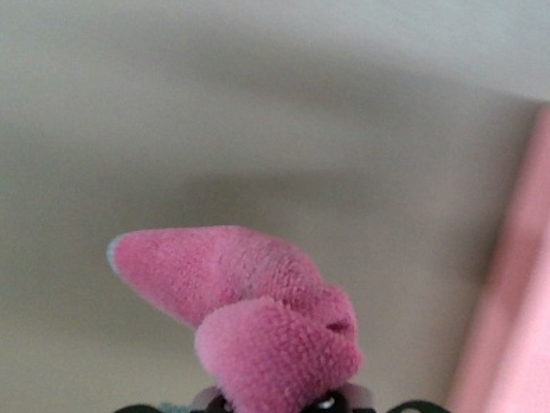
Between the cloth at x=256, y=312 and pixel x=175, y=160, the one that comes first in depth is the cloth at x=256, y=312.
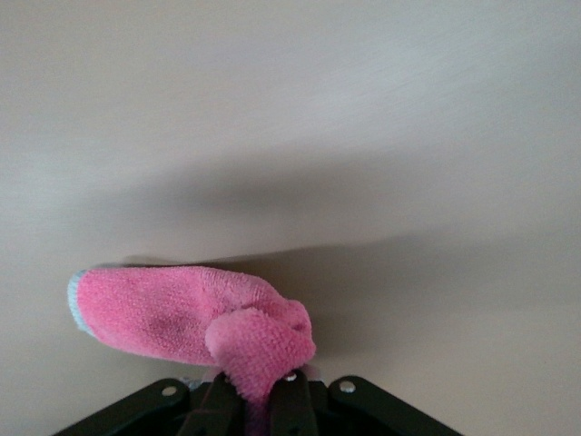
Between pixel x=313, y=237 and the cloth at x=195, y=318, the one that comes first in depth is the cloth at x=195, y=318.
